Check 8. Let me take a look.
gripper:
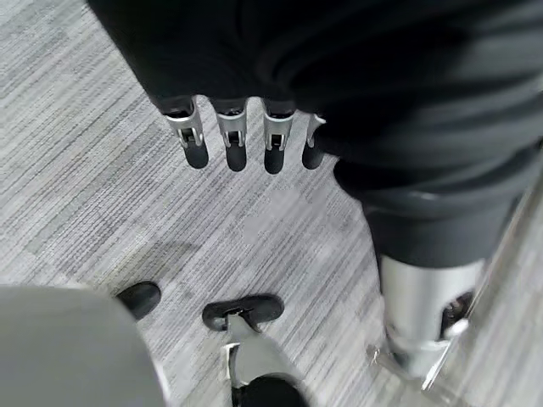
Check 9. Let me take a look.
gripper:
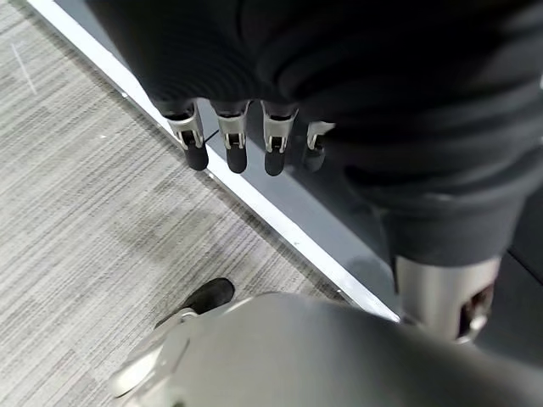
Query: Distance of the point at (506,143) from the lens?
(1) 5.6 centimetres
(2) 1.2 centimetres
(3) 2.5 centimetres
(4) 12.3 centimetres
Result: 1
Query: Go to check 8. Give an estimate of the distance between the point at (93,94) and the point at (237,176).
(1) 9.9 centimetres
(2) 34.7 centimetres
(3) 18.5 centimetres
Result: 2
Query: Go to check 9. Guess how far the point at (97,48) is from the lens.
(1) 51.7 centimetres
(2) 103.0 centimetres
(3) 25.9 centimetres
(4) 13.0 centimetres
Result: 1
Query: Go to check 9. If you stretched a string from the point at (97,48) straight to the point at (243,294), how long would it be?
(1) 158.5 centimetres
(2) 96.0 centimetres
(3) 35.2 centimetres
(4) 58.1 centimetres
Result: 4
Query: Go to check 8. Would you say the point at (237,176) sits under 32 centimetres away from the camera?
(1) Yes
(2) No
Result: 2
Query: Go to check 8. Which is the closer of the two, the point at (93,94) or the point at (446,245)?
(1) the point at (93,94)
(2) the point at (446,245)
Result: 2
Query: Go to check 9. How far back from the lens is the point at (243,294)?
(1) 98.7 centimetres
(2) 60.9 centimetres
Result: 2
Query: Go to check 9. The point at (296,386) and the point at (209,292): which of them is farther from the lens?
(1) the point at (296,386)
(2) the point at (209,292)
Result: 2
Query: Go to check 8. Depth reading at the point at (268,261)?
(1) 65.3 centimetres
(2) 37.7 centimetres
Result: 1
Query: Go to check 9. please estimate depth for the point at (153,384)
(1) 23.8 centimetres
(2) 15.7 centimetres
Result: 2
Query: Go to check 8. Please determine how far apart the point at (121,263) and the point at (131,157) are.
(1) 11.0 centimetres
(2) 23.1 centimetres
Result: 2
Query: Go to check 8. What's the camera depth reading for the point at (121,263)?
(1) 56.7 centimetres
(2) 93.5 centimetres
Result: 1
